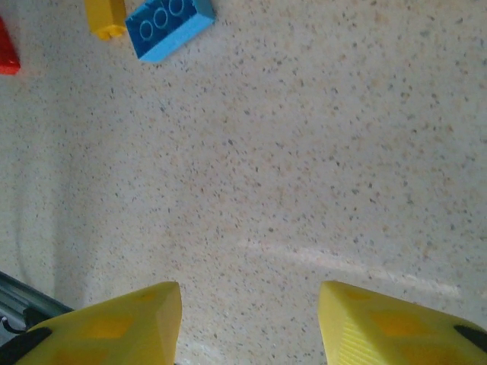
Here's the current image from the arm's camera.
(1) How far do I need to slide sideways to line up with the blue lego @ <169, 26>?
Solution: left by 0.055m
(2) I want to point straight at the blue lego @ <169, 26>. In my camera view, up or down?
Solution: up
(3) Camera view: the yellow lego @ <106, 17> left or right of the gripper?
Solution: left
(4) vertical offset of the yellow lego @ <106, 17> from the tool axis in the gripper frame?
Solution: up by 0.089m
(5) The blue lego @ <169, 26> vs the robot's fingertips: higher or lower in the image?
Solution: higher
